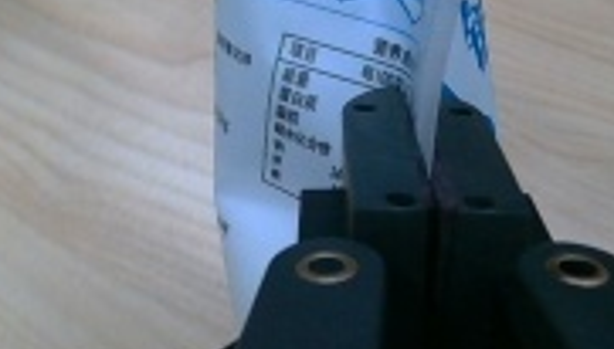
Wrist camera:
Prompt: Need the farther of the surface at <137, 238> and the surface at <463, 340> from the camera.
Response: surface at <137, 238>

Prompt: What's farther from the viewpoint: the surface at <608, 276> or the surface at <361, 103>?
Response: surface at <361, 103>

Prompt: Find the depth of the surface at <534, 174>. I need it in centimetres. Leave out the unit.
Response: 23.4

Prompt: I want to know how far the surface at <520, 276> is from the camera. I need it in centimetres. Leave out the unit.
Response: 7.2

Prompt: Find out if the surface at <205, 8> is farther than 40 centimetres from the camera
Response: No

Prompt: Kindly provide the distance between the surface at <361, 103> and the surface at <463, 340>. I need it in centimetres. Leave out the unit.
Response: 4.7

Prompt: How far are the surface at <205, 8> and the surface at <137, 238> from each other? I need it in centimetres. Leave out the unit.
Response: 9.6

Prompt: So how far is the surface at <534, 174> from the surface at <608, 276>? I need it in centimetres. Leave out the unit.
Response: 16.9

